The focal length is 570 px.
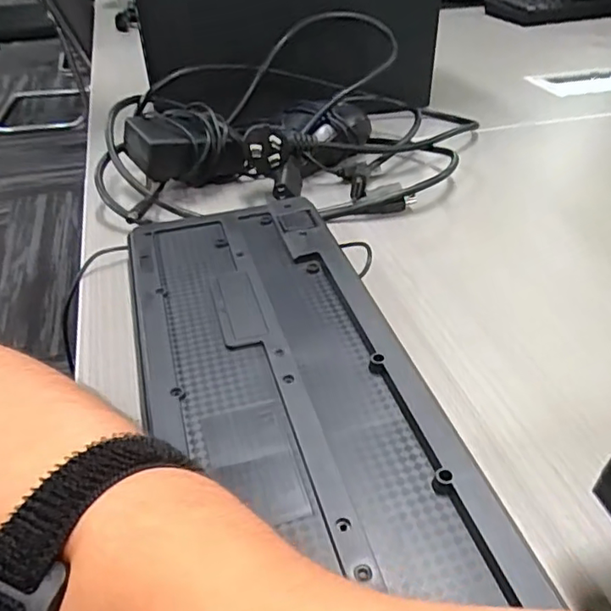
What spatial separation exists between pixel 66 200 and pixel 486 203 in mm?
1979

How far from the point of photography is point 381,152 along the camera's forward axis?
19.52 inches

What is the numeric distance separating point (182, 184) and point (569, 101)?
487 millimetres

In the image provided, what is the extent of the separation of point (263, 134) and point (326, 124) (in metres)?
0.077

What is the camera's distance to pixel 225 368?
0.919ft

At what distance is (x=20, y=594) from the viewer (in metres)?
0.129

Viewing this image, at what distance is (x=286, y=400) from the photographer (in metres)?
0.260

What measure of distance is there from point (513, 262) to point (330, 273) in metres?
0.145

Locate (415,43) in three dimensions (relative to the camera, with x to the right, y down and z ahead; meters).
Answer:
(0.116, -0.272, 0.610)

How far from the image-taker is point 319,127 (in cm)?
49.4

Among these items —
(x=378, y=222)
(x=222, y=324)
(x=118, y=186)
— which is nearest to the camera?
(x=222, y=324)

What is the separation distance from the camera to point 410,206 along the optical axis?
44.4 cm

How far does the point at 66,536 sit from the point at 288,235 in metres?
0.258

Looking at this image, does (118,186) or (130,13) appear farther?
(130,13)

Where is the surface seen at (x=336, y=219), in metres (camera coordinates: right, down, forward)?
(0.024, -0.064, 0.435)

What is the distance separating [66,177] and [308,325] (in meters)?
2.414

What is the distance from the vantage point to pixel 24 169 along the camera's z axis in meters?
2.540

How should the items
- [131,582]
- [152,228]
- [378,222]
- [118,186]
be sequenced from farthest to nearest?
1. [118,186]
2. [378,222]
3. [152,228]
4. [131,582]

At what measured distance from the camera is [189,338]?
0.295 m

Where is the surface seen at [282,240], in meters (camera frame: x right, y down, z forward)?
(-0.015, -0.040, 0.366)

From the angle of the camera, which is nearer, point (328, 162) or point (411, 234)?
point (411, 234)

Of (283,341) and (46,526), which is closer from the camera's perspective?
(46,526)

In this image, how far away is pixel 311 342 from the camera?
289mm
